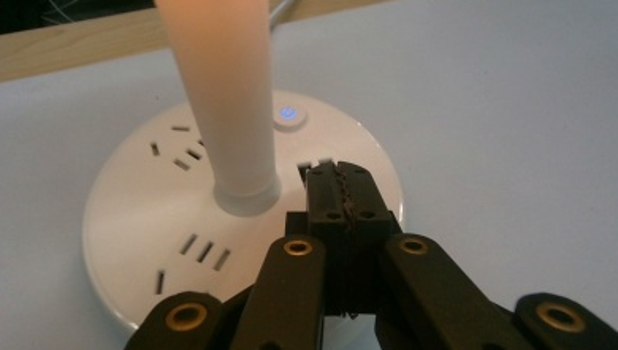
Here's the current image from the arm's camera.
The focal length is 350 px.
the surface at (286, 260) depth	6.7cm
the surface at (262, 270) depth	6.5cm
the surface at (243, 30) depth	6.9cm
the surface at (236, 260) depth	10.9cm
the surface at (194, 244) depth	11.2cm
